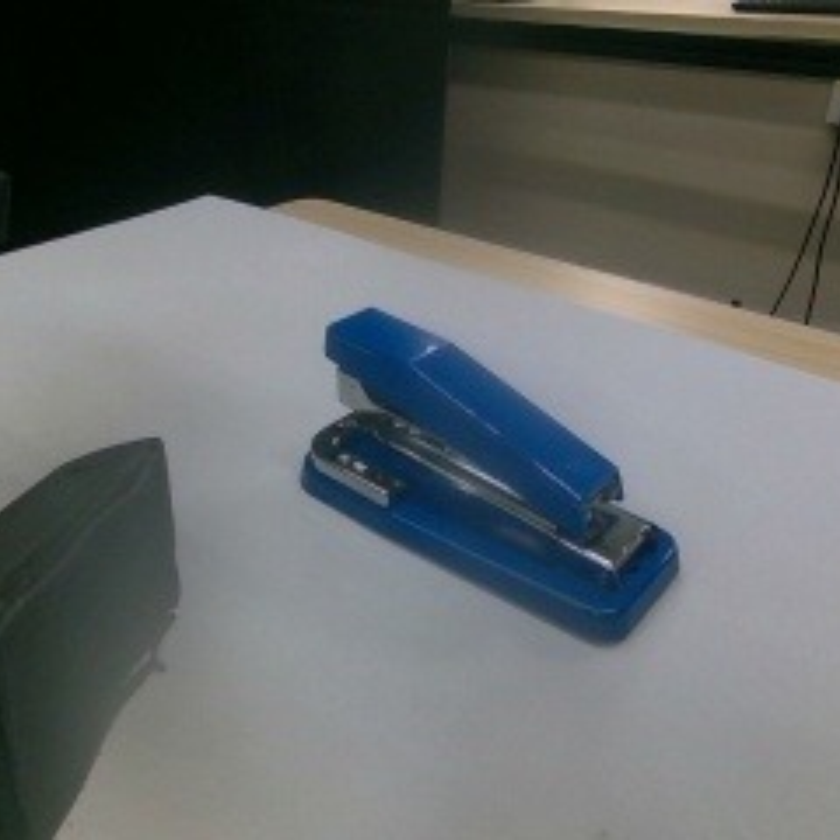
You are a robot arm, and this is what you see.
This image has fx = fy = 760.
1. What's the grasp width for the blue stapler? Tell me briefly.
Best guess: 5.8 centimeters.
2. From the image, estimate how long the blue stapler really is. Answer in a sentence.
I'd say 12.8 centimeters.
